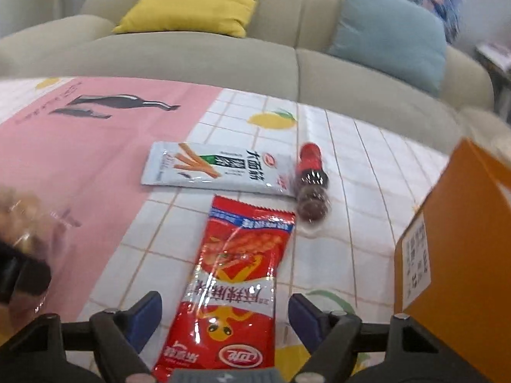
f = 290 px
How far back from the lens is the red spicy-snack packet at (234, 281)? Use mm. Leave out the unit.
167
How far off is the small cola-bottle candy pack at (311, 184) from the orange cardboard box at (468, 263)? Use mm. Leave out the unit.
144
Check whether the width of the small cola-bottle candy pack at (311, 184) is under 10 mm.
no
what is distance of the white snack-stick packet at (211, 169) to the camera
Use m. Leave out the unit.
0.244
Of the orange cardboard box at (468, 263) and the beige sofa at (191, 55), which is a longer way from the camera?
beige sofa
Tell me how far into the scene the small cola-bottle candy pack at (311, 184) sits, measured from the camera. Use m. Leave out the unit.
0.228
